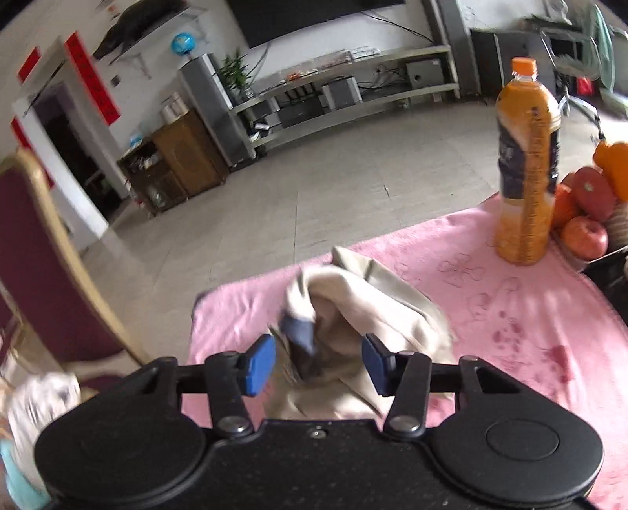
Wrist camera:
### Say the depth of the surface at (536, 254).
The distance from the camera to the surface at (536, 254) comes out to 34cm.

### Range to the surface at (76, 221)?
The distance from the camera to the surface at (76, 221) is 249cm.

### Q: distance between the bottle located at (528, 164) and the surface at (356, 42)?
The estimated distance from the surface at (356, 42) to the bottle located at (528, 164) is 202cm.

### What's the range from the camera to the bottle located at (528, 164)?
The z-distance from the camera to the bottle located at (528, 164) is 26cm.

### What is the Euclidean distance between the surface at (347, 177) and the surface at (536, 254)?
The 3D distance between the surface at (347, 177) and the surface at (536, 254) comes to 125cm.

